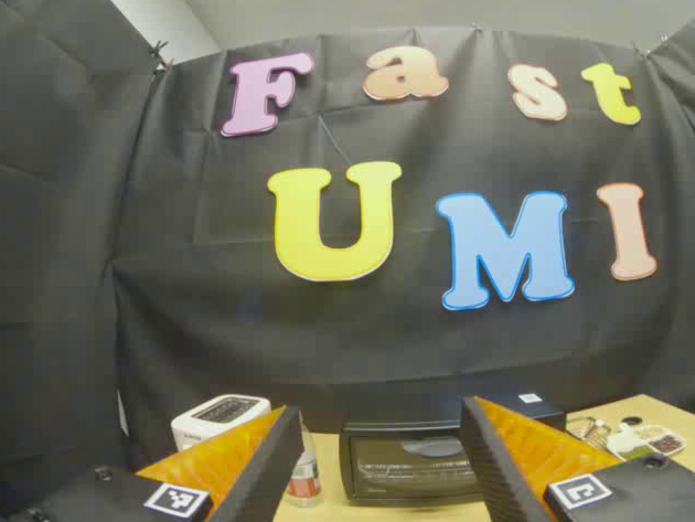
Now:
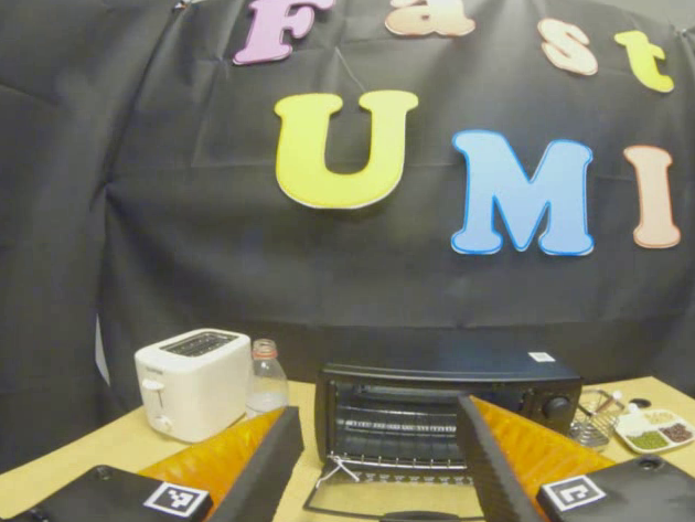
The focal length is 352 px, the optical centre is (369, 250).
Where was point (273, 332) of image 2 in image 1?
[288, 394]
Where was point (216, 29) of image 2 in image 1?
[201, 96]
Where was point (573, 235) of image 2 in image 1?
[554, 280]
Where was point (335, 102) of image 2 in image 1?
[324, 176]
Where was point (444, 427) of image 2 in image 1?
[454, 462]
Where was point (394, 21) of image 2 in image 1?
[372, 85]
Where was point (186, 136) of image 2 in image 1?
[185, 211]
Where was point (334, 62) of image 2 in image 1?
[319, 132]
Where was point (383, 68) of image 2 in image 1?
[365, 136]
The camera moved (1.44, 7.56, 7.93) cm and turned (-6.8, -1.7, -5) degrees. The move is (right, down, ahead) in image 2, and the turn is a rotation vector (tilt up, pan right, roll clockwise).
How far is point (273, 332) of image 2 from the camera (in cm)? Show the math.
Same point in image 1: (288, 394)
Lens distortion: too large to triangulate
Depth ≈ 79.9 cm
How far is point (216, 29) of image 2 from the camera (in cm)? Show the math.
Same point in image 1: (201, 96)
Lens distortion: too large to triangulate
Depth ≈ 86.2 cm
